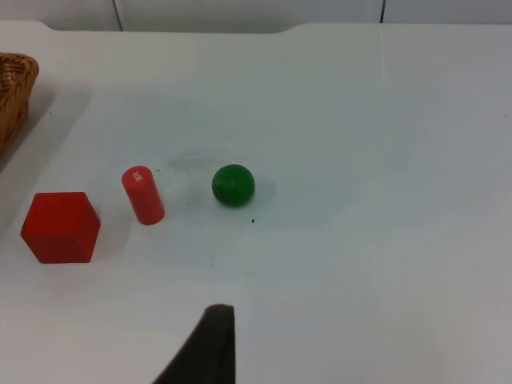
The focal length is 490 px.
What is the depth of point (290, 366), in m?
0.400
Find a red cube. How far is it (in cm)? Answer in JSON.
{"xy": [61, 228], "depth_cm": 44.3}
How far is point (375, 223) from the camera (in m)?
0.492
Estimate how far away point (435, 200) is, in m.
0.507
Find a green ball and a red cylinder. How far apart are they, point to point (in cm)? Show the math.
Green ball: pixel (234, 184), depth ≈ 49.2 cm
Red cylinder: pixel (142, 194), depth ≈ 47.0 cm
Gap across the image ≈ 8.8 cm
Depth gap = 49.2 − 47.0 = 2.2 cm
Straight-line distance = √(gap across the image² + depth gap²) = √(8.8² + 2.2²) = 9.1 cm
